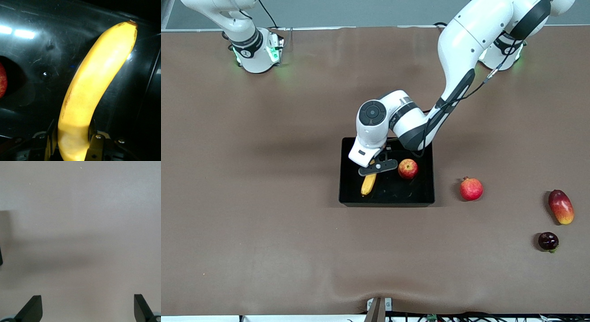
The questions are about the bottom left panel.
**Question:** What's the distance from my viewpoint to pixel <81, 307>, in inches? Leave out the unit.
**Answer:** 27.5

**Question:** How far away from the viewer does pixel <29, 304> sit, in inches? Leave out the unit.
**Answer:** 5.5

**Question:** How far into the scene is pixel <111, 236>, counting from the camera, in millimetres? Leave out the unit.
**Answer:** 616

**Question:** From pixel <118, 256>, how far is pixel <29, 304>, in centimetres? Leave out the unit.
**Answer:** 52.7

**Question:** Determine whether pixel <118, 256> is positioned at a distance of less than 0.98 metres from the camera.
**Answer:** Yes.

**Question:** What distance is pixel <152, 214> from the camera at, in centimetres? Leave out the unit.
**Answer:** 57.4

